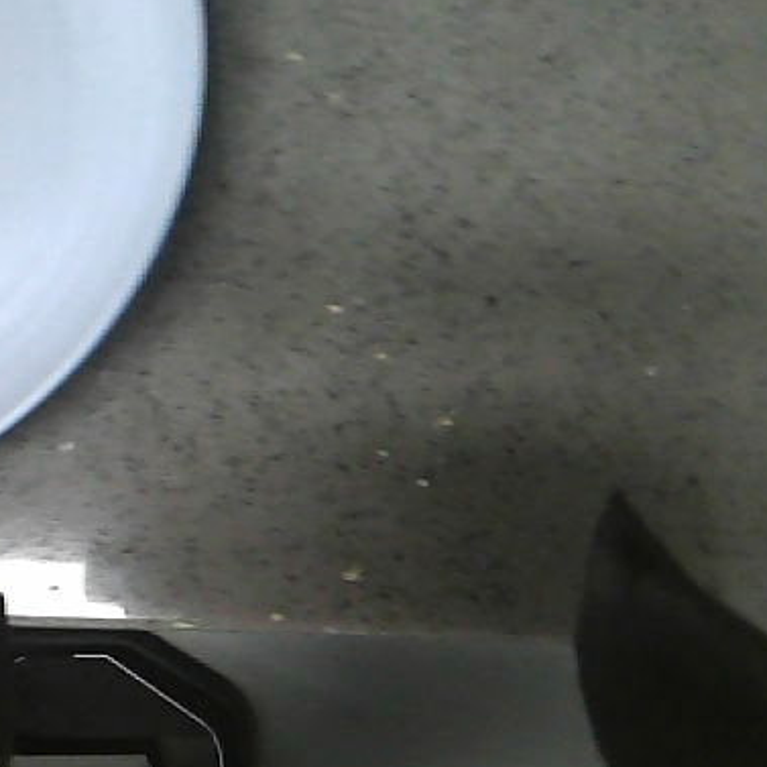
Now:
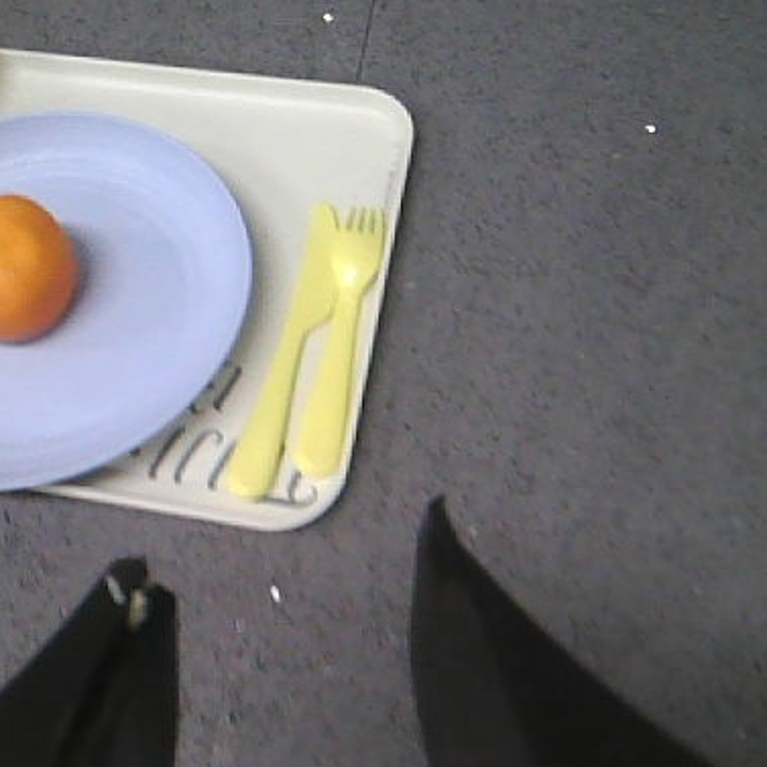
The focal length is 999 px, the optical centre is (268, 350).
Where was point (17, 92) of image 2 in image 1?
out of view
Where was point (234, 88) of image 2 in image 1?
out of view
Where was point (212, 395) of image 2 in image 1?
out of view
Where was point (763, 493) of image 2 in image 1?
out of view
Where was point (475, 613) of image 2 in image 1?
on the gripper
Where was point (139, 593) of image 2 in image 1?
on the gripper
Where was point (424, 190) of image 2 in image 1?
out of view
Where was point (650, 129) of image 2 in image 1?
out of view
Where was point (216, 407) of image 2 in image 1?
out of view
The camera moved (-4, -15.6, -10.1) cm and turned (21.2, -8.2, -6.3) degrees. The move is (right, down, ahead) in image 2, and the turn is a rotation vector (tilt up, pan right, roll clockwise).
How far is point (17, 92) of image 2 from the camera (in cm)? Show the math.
In image 1: out of view, so can't triangulate
Depth ≈ 59.3 cm
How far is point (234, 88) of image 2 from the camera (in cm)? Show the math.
In image 1: out of view, so can't triangulate
Depth ≈ 57.9 cm
